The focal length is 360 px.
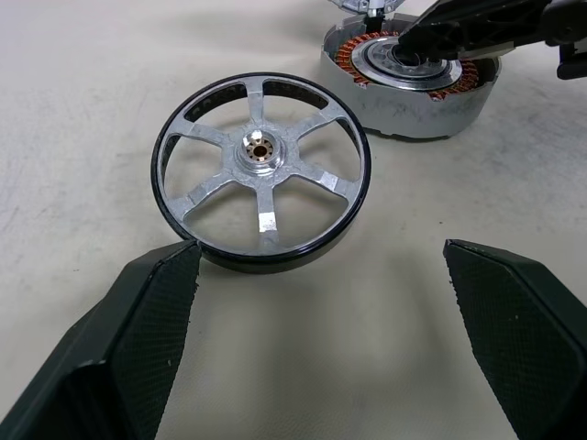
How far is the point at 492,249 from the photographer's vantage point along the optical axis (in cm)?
8.6

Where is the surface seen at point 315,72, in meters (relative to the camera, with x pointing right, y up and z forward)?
(0.014, 0.091, 0.222)

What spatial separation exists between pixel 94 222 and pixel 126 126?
6.1 centimetres

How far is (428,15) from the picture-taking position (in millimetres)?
169

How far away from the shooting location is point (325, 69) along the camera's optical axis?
0.184 meters

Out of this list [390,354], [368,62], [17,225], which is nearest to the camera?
[390,354]

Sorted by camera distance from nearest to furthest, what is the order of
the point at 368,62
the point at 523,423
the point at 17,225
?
the point at 523,423 < the point at 17,225 < the point at 368,62

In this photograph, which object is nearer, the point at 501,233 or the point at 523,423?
the point at 523,423

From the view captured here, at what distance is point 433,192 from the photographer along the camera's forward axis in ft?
0.509

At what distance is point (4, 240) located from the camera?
0.448 feet

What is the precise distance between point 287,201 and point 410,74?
9.2 centimetres

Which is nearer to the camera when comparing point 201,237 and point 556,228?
point 201,237

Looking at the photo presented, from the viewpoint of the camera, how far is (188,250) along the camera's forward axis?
0.094 meters

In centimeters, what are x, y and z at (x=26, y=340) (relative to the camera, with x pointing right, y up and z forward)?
(-8.5, -3.8, 11.3)

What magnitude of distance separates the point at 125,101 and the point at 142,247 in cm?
10.1

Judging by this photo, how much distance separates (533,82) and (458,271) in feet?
0.605

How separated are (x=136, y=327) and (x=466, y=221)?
12.8 cm

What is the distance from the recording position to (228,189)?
0.153 metres

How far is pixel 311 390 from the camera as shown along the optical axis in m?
0.105

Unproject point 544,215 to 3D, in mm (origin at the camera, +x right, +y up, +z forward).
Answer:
(104, 2, 148)

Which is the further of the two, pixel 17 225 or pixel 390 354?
pixel 17 225

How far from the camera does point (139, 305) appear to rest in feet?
0.211
